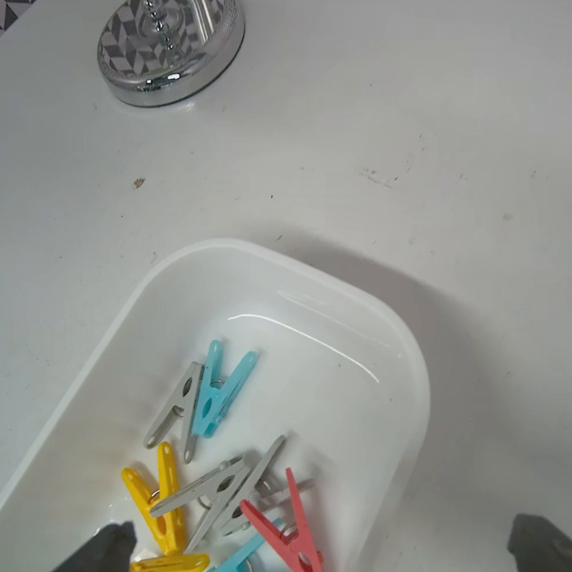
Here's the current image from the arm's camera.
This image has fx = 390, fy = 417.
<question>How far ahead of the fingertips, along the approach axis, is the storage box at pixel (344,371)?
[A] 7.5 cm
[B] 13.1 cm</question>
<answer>B</answer>
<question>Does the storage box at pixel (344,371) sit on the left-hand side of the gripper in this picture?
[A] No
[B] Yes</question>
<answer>A</answer>
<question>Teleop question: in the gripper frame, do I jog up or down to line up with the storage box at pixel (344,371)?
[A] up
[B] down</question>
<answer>B</answer>
